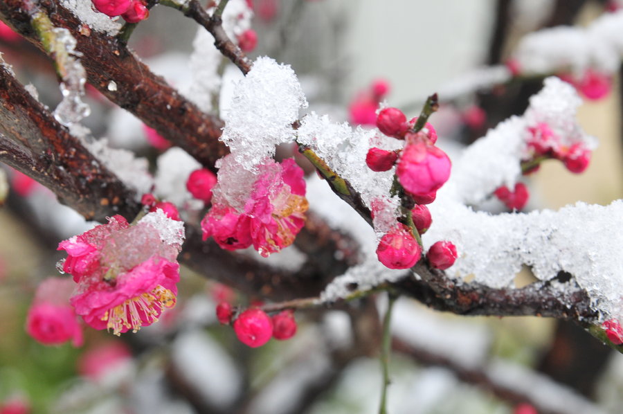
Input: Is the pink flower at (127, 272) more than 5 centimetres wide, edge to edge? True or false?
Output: false
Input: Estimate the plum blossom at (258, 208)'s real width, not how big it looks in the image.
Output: 2.4 centimetres
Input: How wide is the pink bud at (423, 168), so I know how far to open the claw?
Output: That'd be about 1.1 centimetres.
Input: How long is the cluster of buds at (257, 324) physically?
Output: 2.1 centimetres.
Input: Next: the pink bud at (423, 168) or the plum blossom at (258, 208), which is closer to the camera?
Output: Should be the pink bud.
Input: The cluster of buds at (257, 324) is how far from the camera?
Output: Looks like 17.2 centimetres.
